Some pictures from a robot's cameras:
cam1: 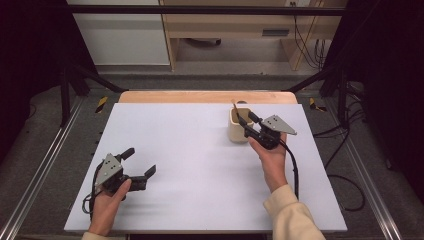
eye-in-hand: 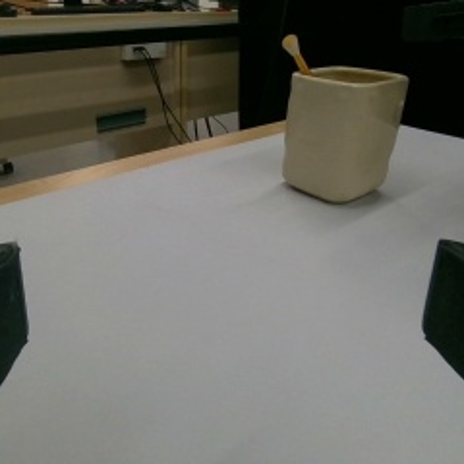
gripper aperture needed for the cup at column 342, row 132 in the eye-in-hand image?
3.9 in.
